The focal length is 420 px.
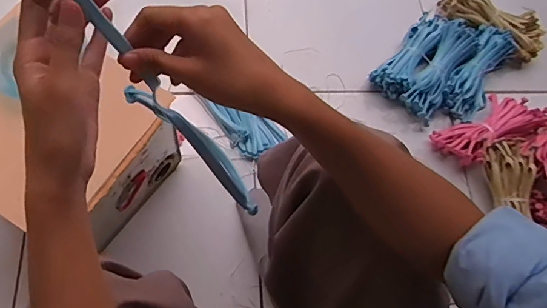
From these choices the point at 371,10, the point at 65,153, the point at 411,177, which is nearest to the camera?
the point at 65,153

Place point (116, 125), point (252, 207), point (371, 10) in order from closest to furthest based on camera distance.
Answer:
point (252, 207)
point (116, 125)
point (371, 10)

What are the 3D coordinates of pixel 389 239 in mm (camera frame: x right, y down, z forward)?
(90, 67, 349)

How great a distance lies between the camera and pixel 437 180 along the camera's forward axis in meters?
0.340

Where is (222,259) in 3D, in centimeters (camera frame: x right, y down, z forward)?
(-8.9, 17.5, 70.9)

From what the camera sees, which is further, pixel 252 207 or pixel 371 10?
pixel 371 10

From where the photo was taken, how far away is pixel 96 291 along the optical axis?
26.5 cm

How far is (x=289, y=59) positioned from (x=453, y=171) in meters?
0.371

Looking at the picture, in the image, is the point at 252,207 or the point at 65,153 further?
the point at 252,207

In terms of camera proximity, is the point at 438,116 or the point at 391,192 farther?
the point at 438,116

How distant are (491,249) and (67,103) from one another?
11.59 inches

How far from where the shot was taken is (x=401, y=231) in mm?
344

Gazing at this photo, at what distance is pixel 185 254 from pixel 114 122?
25.0 cm

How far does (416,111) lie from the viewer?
80.9cm

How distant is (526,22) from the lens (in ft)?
2.873

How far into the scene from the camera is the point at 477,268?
315mm

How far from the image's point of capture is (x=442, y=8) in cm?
92.1

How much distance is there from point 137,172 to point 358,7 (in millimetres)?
635

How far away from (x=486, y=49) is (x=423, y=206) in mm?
644

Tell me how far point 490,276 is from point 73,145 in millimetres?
286

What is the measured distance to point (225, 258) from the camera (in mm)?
709

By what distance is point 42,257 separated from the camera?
0.245 m

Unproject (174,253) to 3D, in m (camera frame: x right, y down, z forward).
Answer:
(-0.169, 0.168, 0.705)
